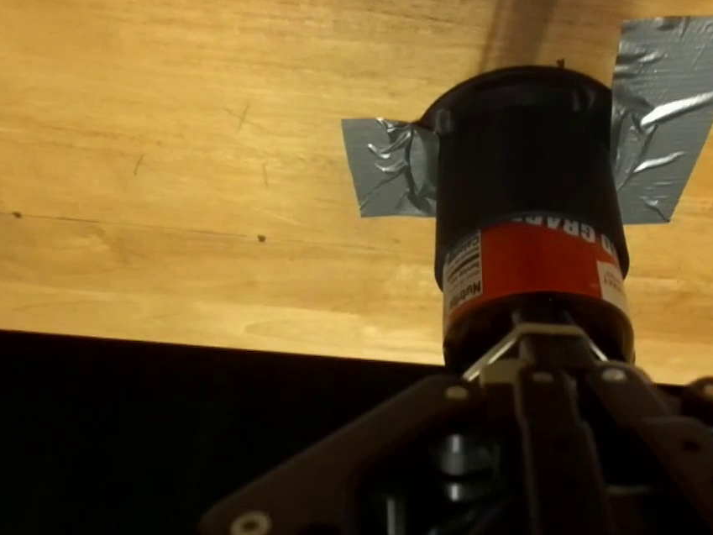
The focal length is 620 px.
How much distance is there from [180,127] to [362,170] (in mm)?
85

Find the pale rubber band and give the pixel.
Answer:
(553,328)

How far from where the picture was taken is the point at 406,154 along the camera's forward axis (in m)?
0.288

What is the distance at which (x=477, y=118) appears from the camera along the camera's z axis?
0.251m

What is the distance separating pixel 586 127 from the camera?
0.802 ft

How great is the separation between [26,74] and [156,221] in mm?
100

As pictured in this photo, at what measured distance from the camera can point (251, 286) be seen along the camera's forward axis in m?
0.404

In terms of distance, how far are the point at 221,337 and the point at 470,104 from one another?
0.938 feet

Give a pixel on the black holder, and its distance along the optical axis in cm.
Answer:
[525,167], 23.0 cm

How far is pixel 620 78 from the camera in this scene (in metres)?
0.240

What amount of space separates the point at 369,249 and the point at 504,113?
0.445ft

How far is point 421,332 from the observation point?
43.6 centimetres

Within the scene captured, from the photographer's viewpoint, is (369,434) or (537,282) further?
(537,282)

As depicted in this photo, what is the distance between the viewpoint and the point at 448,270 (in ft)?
0.763

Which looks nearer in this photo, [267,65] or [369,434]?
[369,434]

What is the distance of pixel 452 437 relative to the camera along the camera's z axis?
110 mm

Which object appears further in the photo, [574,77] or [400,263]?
[400,263]

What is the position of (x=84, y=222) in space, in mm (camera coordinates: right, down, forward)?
(-150, -25, 364)

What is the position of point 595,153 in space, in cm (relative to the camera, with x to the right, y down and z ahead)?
(9.7, -4.7, 24.0)
